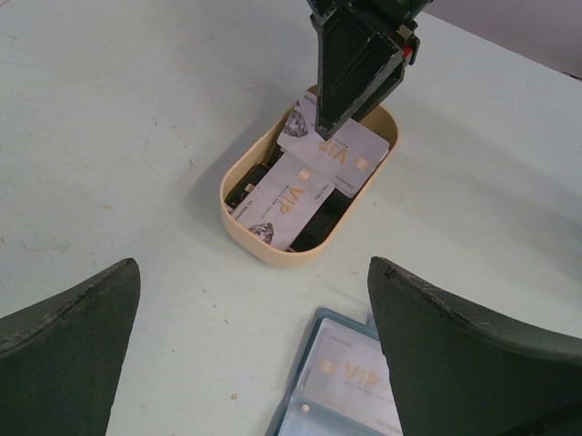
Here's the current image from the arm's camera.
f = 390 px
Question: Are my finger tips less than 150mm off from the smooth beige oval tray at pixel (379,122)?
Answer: no

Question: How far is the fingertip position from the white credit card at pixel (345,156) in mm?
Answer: The distance from the fingertips to the white credit card at pixel (345,156) is 239mm.

